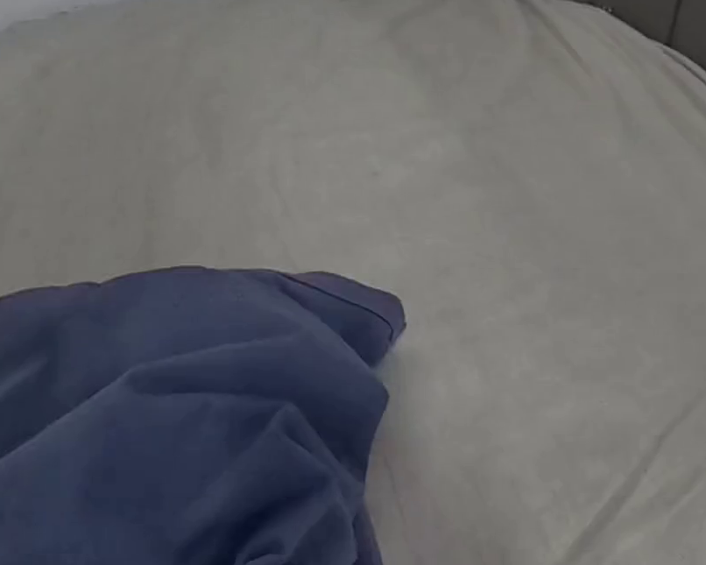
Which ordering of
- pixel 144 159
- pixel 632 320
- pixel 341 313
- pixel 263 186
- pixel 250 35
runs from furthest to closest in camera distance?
pixel 250 35, pixel 144 159, pixel 263 186, pixel 632 320, pixel 341 313

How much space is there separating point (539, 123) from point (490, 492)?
0.267m

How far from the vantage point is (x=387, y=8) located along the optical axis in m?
0.542

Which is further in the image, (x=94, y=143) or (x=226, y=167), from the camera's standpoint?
(x=94, y=143)

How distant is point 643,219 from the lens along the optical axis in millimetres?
260

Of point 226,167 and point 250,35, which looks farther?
point 250,35

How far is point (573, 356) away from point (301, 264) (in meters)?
0.121

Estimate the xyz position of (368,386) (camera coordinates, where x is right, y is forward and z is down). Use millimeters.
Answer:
(5, 152, 32)

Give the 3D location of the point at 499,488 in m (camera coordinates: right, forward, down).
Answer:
(0.050, 0.150, 0.065)

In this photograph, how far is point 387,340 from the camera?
0.593 feet

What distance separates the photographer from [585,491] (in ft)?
0.491

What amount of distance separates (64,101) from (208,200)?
22.6 centimetres

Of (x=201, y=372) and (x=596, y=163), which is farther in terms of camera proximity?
(x=596, y=163)

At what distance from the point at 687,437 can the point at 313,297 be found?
0.157 meters

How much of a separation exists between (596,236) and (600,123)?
14.3cm

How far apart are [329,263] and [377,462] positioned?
96 mm

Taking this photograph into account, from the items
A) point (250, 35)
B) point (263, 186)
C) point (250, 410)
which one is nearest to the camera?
point (250, 410)

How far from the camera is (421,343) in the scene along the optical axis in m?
0.192

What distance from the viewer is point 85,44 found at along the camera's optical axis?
1.618 feet

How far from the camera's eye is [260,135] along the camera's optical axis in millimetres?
302

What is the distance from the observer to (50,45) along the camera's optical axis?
519 millimetres

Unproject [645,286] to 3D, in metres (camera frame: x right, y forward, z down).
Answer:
(0.144, 0.222, -0.004)

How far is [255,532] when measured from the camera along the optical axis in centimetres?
10.8
